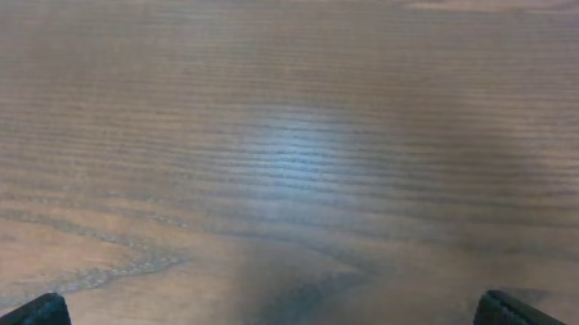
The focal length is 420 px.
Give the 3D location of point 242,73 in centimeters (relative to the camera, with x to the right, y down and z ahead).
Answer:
(-2.8, -5.2, 24.6)

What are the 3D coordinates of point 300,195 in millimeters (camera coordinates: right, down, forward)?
(5, 16, 205)

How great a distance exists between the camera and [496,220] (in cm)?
19.9

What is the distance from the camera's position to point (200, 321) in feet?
0.57

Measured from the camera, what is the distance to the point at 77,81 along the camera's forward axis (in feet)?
0.80

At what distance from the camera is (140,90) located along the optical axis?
23.9cm

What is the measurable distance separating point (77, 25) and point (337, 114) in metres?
0.18

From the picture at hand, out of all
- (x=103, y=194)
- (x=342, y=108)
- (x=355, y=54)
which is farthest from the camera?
(x=355, y=54)

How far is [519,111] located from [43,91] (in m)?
0.27

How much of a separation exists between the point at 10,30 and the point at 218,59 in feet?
0.47

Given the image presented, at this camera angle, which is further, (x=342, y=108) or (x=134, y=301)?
(x=342, y=108)

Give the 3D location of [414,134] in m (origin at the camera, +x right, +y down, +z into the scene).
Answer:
(0.065, -0.015, 0.224)

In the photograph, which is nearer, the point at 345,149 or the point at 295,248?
the point at 295,248

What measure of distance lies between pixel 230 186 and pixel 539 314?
5.83 inches

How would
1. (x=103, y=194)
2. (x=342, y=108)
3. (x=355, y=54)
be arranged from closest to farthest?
(x=103, y=194) < (x=342, y=108) < (x=355, y=54)

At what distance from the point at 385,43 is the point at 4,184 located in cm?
22.8

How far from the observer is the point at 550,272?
186mm

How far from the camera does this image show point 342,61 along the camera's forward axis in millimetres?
251

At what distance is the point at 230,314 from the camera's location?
0.575ft

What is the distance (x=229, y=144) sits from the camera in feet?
0.72

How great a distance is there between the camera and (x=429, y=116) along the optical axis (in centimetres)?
23.0

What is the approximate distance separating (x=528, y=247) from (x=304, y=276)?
0.334ft

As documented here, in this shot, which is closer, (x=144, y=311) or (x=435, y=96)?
(x=144, y=311)
